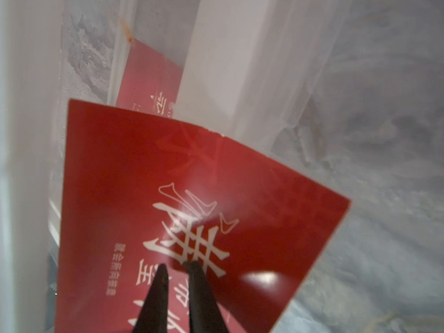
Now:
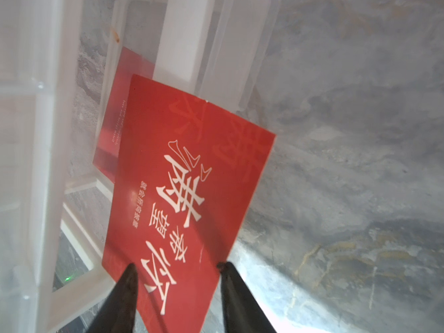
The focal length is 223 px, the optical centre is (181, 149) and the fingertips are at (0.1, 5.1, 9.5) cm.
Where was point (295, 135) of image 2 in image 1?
[368, 166]
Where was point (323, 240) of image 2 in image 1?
[401, 307]
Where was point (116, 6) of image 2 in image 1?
out of view
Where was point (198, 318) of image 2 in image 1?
out of view
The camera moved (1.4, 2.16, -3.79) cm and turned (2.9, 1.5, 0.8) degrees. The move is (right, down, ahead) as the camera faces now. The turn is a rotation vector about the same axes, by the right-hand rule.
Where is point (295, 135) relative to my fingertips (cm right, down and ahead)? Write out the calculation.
Match in image 1: (368, 166)
Lens distortion: small
With the camera's turn undone = (368, 166) rotated by (-2.9, -1.5, -0.8) degrees = (359, 174)
Shift in x = 359 - 295 = 64 px
Pixels from centre = 359 - 181 = 178 px
Depth = (focal length * move right - pixels from centre * move ahead) / shift = (223 * 1.4 - 178 * (-3.79)) / 64 = (312.2 - (-674.62)) / 64 = 986.82 / 64 = 15.4 cm
Right of the camera = (x - centre x) * depth / focal length = (295 - 181) * 15.4 / 223 = 7.9 cm
Down from the camera = (y - centre y) * depth / focal length = (135 - 149) * 15.4 / 223 = -1.0 cm
From the fingertips = (right, down, depth) - fingertips = (7.9, -1.0, 15.4) - (0.1, 5.1, 9.5) = (7.8, -6.1, 5.9) cm
Would closing now pinch that exact spot? no
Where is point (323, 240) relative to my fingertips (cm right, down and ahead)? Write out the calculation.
Match in image 1: (401, 307)
Lens distortion: small
With the camera's turn undone = (401, 307) rotated by (-2.9, -1.5, -0.8) degrees = (400, 317)
Shift in x = 400 - 323 = 77 px
Pixels from centre = 400 - 181 = 219 px
Depth = (focal length * move right - pixels from centre * move ahead) / shift = (223 * 1.4 - 219 * (-3.79)) / 77 = (312.2 - (-830.01)) / 77 = 1142.21 / 77 = 14.8 cm
Right of the camera: about 9.5 cm
Down from the camera: about 5.6 cm
From the fingertips = (right, down, depth) - fingertips = (9.5, 5.6, 14.8) - (0.1, 5.1, 9.5) = (9.4, 0.5, 5.3) cm
Would closing now pinch that exact spot? no
